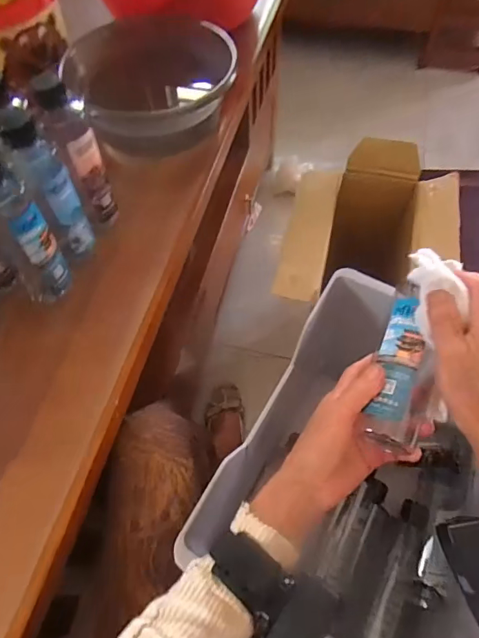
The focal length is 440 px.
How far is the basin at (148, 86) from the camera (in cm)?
63.8
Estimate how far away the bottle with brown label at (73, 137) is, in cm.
49.5
